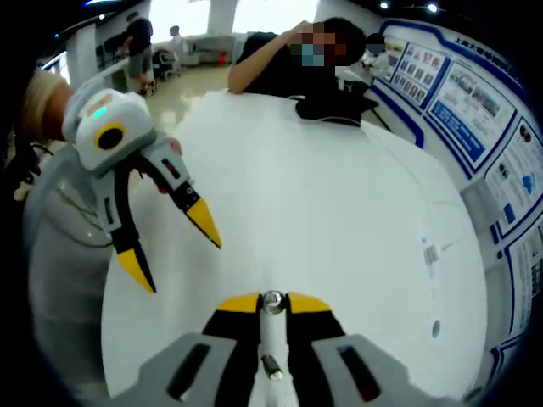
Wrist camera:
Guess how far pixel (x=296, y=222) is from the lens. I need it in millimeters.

268

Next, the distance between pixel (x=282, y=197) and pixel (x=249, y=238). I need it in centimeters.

9.0

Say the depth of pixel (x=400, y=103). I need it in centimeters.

204.6

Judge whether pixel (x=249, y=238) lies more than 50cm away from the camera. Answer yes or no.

No

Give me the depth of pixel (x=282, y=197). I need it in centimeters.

28.9

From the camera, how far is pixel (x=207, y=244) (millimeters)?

224

